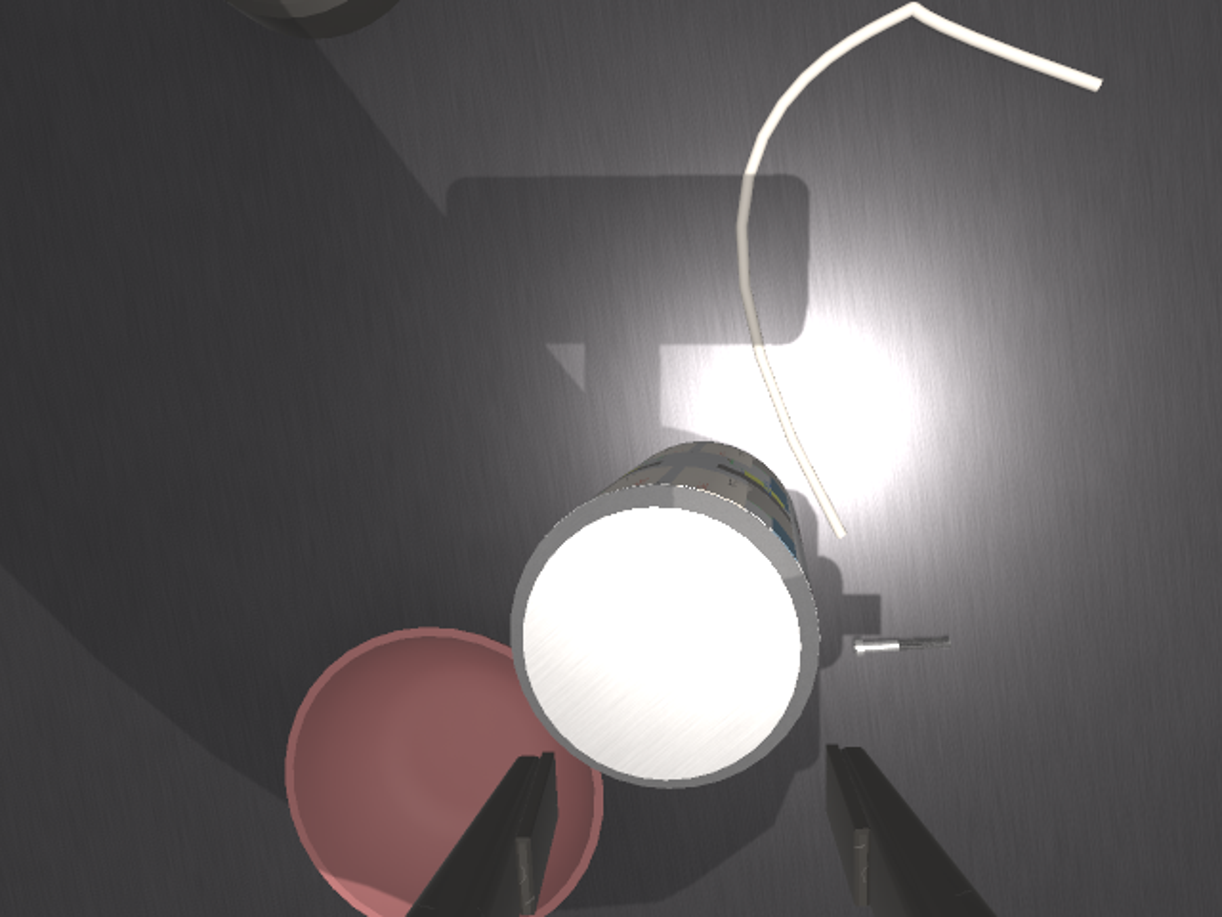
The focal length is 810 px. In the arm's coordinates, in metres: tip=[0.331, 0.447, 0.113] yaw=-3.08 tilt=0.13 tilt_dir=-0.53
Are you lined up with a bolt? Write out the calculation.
Bolt: pixel (898, 644)
Going straight down, the gripper lands at: (708, 685)
Error right in the image ≈ 0.056 m
Error up in the image ≈ -0.032 m, after correcting for the viewing angle (in raw pixels, the point is above the landing spot)
Image right, in the arm's axes = (cos(yaw), sin(yaw)) = (cos(-3.08), sin(-3.08)) = (-0.998, -0.062)
Image up, in the arm's axes = (-sin(yaw), cos(yaw)) = (0.062, -0.998)
Move = error right * image right + error up * image up = 0.056 * (-0.998, -0.062) + (-0.032) * (0.062, -0.998) = (-0.058, 0.028) m
Goal = tip + move = (0.331, 0.447) + (-0.058, 0.028) = (0.273, 0.475) m
Distance to move = sqrt((-0.058)^2 + 0.028^2) = 0.064 m
Lined up (within 0.02 m)? 0.064 >= 0.02, so no
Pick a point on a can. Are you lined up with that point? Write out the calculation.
Can: pixel (671, 619)
Going straight down, the gripper lands at: (708, 685)
Error right in the image ≈ -0.008 m
Error up in the image ≈ 0.014 m
Image right, in the arm's axes = (cos(yaw), sin(yaw)) = (cos(-3.08), sin(-3.08)) = (-0.998, -0.062)
Image up, in the arm's axes = (-sin(yaw), cos(yaw)) = (0.062, -0.998)
Move = error right * image right + error up * image up = -0.008 * (-0.998, -0.062) + 0.014 * (0.062, -0.998) = (0.009, -0.013) m
Goal = tip + move = (0.331, 0.447) + (0.009, -0.013) = (0.340, 0.434) m
Distance to move = sqrt(0.009^2 + (-0.013)^2) = 0.016 m
Lined up (within 0.02 m)? 0.016 < 0.02, so yes
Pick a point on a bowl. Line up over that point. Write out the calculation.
Bowl: pixel (422, 767)
Going straight down, the gripper lands at: (708, 685)
Error right in the image ≈ -0.119 m
Error up in the image ≈ -0.079 m
Image right, in the arm's axes = (cos(yaw), sin(yaw)) = (cos(-3.08), sin(-3.08)) = (-0.998, -0.062)
Image up, in the arm's axes = (-sin(yaw), cos(yaw)) = (0.062, -0.998)
Move = error right * image right + error up * image up = -0.119 * (-0.998, -0.062) + (-0.079) * (0.062, -0.998) = (0.114, 0.086) m
Goal = tip + move = (0.331, 0.447) + (0.114, 0.086) = (0.445, 0.533) m
Distance to move = sqrt(0.114^2 + 0.086^2) = 0.143 m
Lined up before moving (within 0.02 m)? 0.143 >= 0.02, so no
